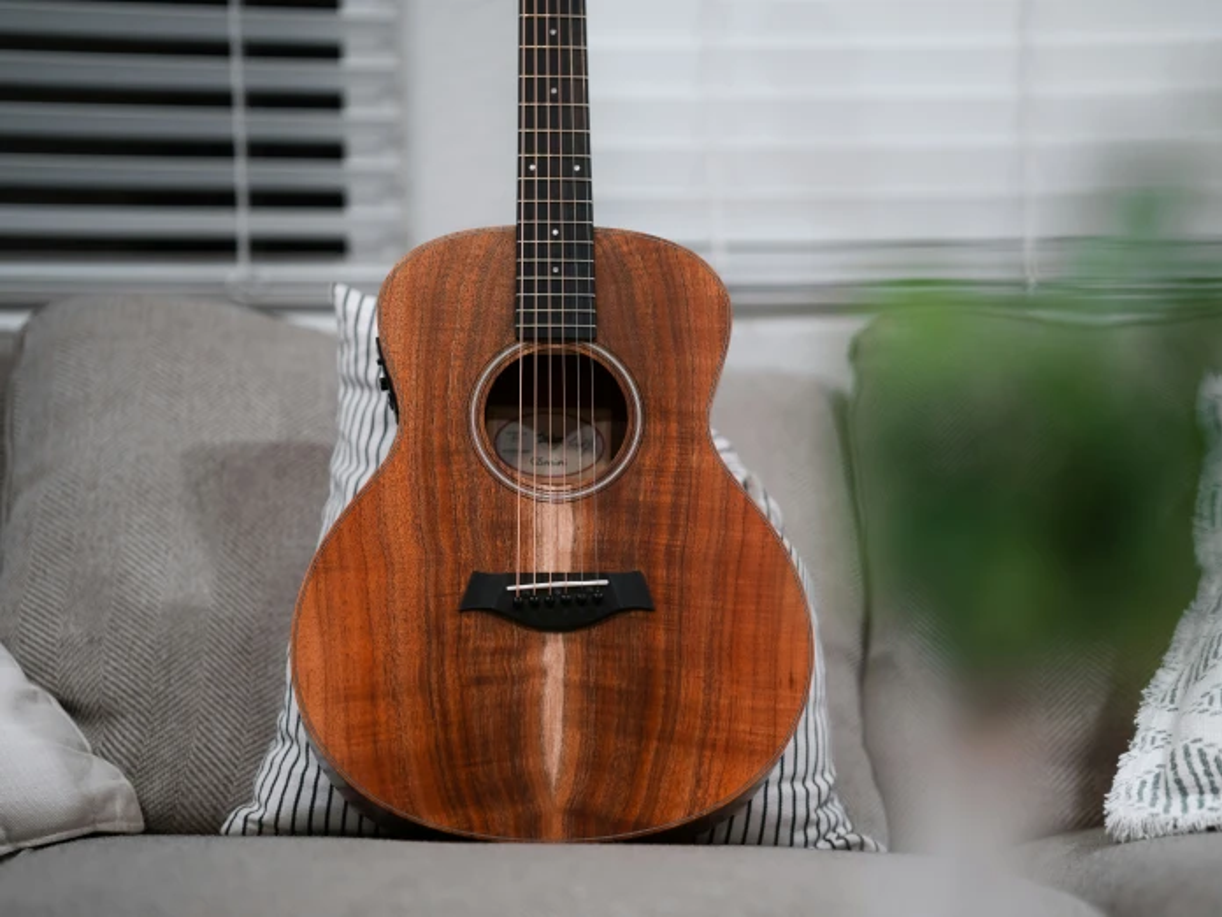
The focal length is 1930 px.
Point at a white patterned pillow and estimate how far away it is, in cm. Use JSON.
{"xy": [327, 812], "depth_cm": 146.8}
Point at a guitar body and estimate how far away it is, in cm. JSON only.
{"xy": [460, 520], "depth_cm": 139.5}
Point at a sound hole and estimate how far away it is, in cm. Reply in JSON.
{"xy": [555, 418], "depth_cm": 139.0}
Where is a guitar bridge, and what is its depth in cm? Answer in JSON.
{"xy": [557, 598], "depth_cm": 138.5}
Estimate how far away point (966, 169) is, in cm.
74.9
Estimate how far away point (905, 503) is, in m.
0.73
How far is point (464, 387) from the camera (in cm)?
140.9
